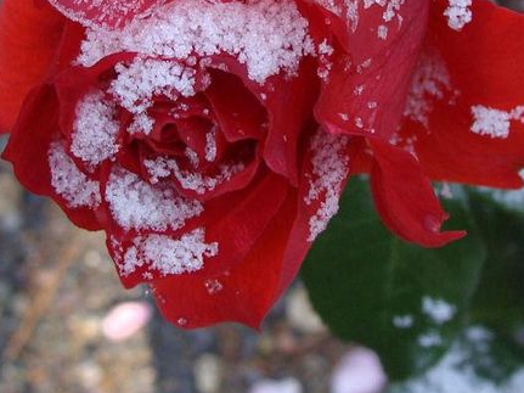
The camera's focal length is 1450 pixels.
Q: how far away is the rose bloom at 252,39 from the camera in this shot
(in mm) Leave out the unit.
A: 205
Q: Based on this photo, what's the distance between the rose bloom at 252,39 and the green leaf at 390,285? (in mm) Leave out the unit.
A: 98
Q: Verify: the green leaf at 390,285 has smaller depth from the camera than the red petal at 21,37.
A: no
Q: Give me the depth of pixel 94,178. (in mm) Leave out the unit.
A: 219
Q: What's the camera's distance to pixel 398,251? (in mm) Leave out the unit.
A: 284
